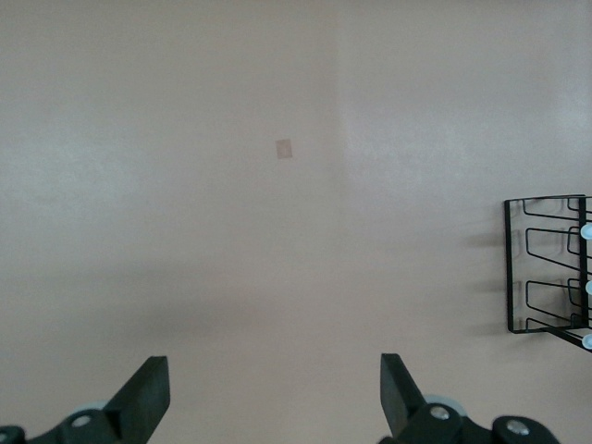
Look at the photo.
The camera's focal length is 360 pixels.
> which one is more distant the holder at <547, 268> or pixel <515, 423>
the holder at <547, 268>
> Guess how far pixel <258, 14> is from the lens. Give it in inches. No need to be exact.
22 in
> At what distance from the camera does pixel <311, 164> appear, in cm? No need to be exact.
58 cm
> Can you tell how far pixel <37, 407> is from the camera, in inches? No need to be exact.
23 in
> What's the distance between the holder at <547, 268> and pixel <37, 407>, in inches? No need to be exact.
35 in
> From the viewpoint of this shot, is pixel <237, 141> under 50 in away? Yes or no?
yes
